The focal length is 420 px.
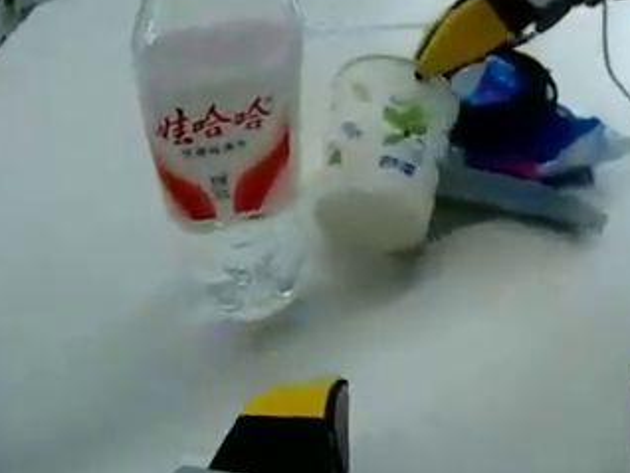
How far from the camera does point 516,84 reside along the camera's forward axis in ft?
0.898

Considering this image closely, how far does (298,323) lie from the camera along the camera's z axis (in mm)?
188

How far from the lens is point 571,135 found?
0.224 meters

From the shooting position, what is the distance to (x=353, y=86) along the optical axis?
202 mm

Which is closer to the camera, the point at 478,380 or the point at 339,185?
the point at 478,380

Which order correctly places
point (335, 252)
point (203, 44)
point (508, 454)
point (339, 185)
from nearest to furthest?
point (203, 44), point (508, 454), point (339, 185), point (335, 252)

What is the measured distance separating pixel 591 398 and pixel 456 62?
174 mm

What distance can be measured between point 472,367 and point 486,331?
21 millimetres

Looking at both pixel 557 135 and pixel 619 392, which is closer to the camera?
pixel 619 392

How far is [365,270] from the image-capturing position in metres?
0.207

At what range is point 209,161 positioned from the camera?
0.123m

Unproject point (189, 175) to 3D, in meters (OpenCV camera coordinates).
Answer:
(-0.040, -0.017, 0.126)

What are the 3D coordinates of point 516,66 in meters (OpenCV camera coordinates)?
(0.149, -0.134, 0.279)

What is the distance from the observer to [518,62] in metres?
0.280

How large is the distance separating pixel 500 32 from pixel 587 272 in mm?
140

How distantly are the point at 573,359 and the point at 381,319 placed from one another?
3.61 inches

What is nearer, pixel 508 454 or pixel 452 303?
pixel 508 454

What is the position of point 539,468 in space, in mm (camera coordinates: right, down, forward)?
(78, 94, 130)

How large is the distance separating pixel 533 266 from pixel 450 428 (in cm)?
10.5

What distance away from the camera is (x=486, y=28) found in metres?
0.173

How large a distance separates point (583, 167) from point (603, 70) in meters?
0.324

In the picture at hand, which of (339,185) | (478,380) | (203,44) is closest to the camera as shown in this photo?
(203,44)

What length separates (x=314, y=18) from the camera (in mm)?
483
